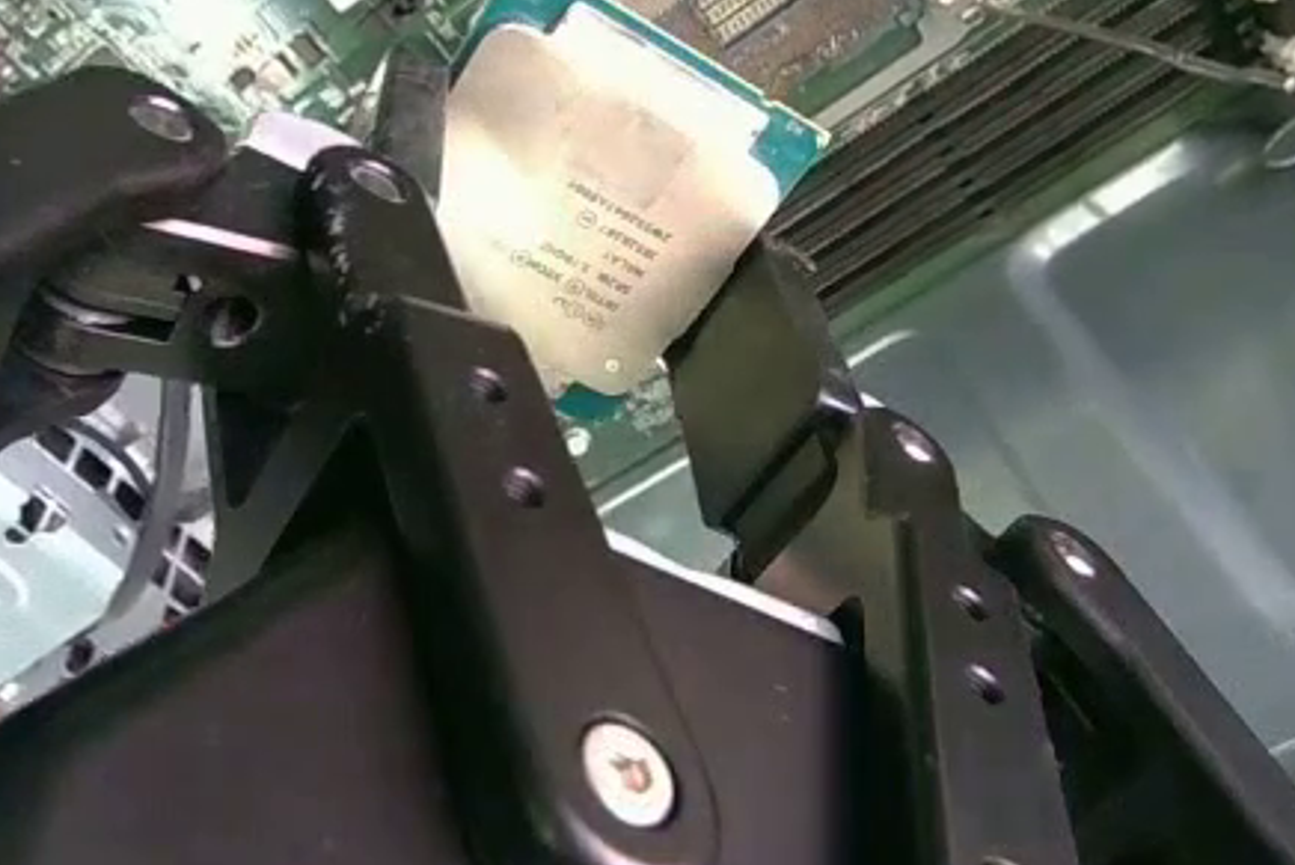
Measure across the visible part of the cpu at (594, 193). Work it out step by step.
True span ≈ 4.3 cm
Endpoints: (451, 83), (717, 288)
Span in pixels = √((717 - 451)² + (288 - 83)²) = 336 px
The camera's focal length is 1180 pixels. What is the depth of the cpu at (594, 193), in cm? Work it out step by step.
Depth = focal length × true span / span in pixels = 1180 × 4.3 / 336 = 15.1 cm
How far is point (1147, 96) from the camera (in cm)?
26.9
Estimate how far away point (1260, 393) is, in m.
0.219
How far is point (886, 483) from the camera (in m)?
0.110
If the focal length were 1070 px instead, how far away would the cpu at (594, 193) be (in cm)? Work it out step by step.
Depth = focal length × true span / span in pixels = 1070 × 4.3 / 336 = 13.7 cm
